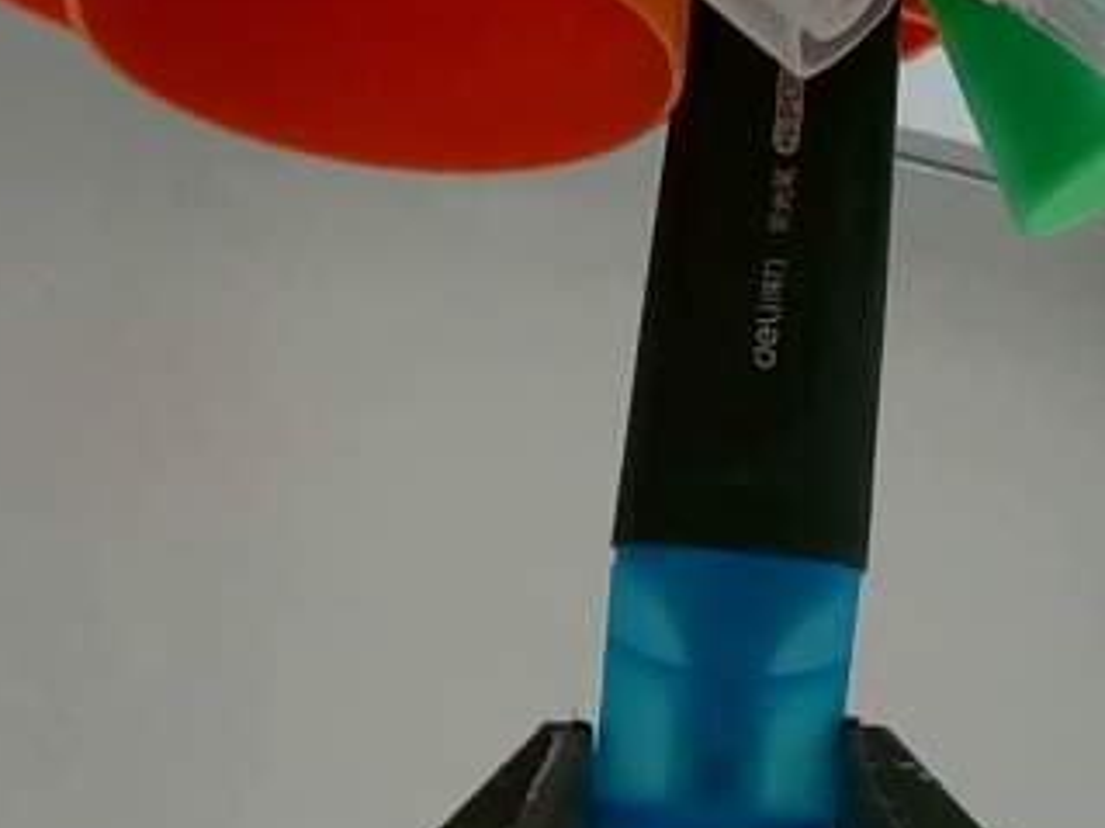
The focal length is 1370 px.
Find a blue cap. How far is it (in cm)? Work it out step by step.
Position in the image: (725, 642)
Edges: (604, 696), (842, 719)
Apparent size = √((842 − 604)² + (719 − 696)²) = 239 px
True size ≈ 2.2 cm
Distance = focal length × true size / apparent size = 1370 × 2.2 / 239 = 12.6 cm
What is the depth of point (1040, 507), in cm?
61.1
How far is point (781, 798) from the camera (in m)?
0.125
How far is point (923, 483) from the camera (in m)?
0.586
